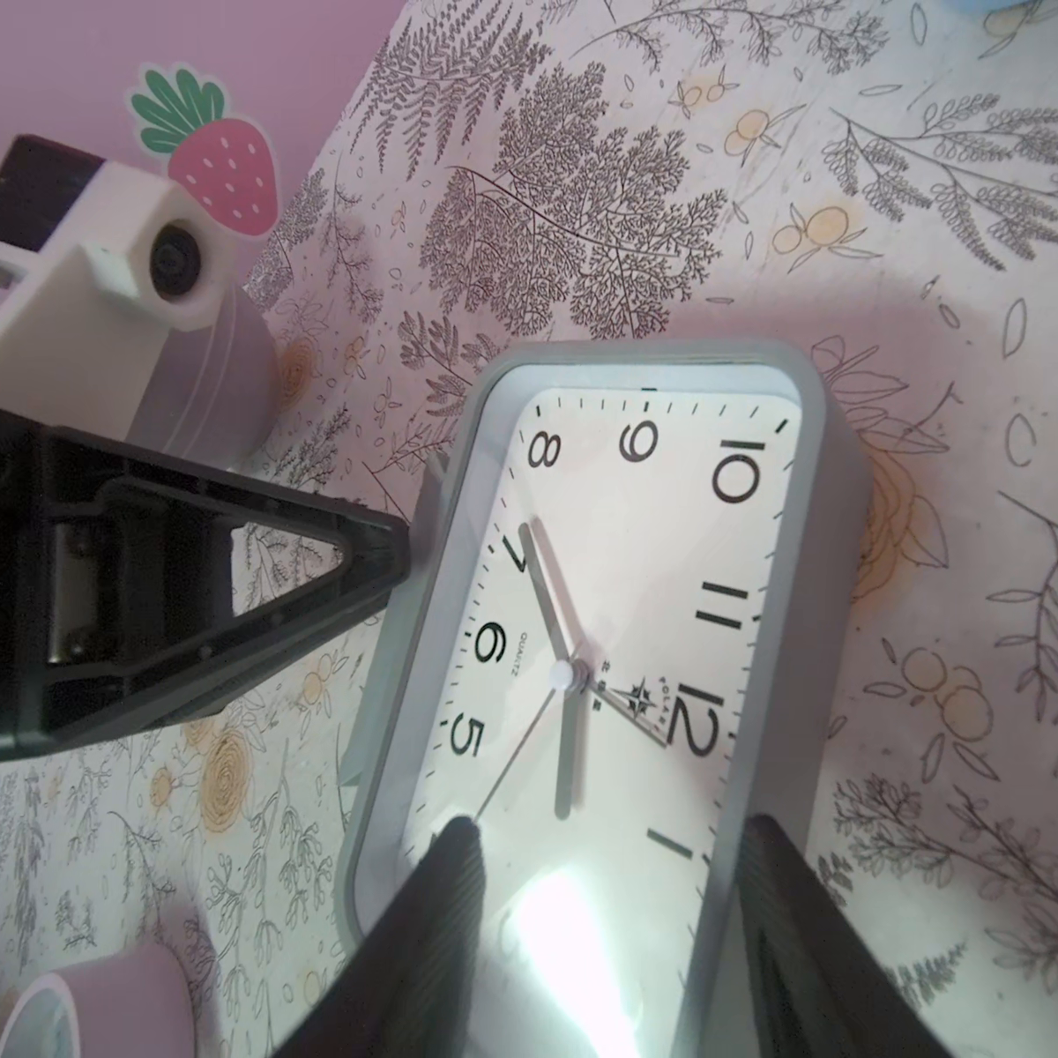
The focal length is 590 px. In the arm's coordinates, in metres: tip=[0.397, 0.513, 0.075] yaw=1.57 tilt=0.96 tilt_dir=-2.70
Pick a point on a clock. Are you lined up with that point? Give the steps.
Clock: at (605, 674)
Spot straight below the gripper: (691, 839)
Offset right in the image ≈ -0.019 m
Offset up in the image ≈ 0.031 m
Image right, in the arm's axes = (cos(yaw), sin(yaw)) = (cos(1.57), sin(1.57)) = (0.001, 1.000)
Image up, in the arm's axes = (-sin(yaw), cos(yaw)) = (-1.000, 0.001)
Move = offset right × image right + offset up × image up = -0.019 × (0.001, 1.000) + 0.031 × (-1.000, 0.001) = (-0.031, -0.019) m
New position = tip + move = (0.397, 0.513) + (-0.031, -0.019) = (0.366, 0.494) m
Length of the move = √((-0.031)² + (-0.019)²) = 0.036 m
Lined up (within 0.02 m)? 0.036 ≥ 0.02, so no
